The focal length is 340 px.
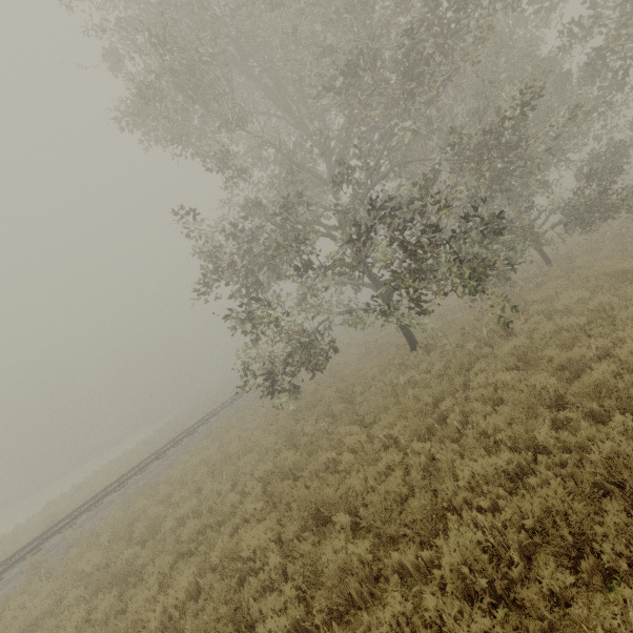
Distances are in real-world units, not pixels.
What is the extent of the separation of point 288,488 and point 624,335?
7.90 meters

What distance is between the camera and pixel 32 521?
20.7 metres

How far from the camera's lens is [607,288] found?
368 inches

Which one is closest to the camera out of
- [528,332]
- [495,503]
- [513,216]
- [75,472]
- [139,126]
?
[495,503]

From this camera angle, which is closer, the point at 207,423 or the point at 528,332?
the point at 528,332

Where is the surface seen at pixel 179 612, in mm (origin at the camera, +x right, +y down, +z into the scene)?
(-2270, 4915, 5571)

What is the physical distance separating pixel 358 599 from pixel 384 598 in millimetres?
349

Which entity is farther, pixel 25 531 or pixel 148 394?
pixel 148 394

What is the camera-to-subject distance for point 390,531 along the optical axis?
512 centimetres

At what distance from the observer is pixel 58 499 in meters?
23.5

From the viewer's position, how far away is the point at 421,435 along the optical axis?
24.9 ft

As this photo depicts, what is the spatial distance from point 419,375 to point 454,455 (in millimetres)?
4323

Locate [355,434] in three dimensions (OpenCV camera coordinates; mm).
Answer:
(1071, 3188, 8998)

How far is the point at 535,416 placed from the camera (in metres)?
6.28

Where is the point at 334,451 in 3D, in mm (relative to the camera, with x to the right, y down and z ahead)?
(483, 3477, 8598)

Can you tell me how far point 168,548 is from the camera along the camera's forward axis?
8.01 metres

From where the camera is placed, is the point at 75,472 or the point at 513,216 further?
the point at 75,472

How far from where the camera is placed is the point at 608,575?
3399 millimetres

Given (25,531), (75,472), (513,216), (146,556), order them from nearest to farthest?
(146,556)
(513,216)
(25,531)
(75,472)

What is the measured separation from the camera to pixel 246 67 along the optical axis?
1266cm
